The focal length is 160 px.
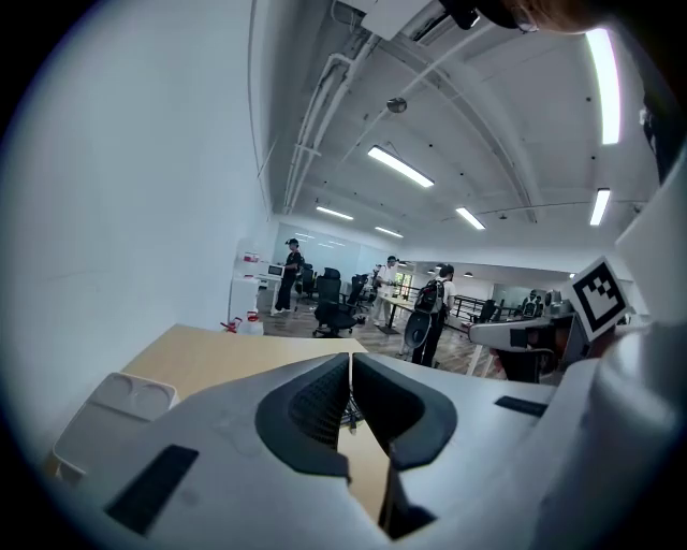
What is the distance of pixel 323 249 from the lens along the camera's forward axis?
495.5cm

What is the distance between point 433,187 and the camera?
3.399 metres

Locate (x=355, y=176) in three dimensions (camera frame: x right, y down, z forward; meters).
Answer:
(0.229, -2.511, 3.809)

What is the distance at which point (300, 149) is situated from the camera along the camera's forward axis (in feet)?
6.087

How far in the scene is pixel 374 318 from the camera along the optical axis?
3.803 metres

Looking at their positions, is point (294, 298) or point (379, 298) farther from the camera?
point (294, 298)

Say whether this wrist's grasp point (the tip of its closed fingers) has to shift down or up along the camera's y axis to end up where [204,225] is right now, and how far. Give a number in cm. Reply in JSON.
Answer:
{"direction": "up", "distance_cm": 33.7}

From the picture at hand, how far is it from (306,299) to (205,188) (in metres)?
4.561

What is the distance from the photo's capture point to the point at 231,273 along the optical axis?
4.982ft

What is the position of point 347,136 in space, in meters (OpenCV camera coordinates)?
(0.006, -2.528, 2.466)

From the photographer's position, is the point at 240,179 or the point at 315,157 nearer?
the point at 240,179

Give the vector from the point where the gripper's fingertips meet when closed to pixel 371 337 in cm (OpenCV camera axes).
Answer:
(45.7, 113.2, 277.4)

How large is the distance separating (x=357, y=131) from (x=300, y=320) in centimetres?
365.2

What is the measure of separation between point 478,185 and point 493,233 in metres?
1.770

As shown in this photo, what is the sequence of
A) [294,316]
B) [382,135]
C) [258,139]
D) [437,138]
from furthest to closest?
[294,316], [382,135], [437,138], [258,139]

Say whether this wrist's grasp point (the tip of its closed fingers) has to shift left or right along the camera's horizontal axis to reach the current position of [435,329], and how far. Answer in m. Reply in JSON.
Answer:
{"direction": "right", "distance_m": 1.011}

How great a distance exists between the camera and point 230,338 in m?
0.616

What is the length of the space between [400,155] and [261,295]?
463.1 cm

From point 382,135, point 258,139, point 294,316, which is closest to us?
point 258,139

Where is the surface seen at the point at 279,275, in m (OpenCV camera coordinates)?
(-1.289, 0.026, 2.978)

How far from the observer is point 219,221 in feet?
3.115

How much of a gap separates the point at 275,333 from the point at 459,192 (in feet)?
15.908

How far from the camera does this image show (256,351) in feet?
1.933

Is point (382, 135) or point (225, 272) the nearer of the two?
point (225, 272)

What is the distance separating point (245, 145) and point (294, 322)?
272.6 cm

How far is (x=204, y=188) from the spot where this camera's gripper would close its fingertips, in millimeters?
1031

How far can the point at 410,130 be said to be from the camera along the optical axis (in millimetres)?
2010
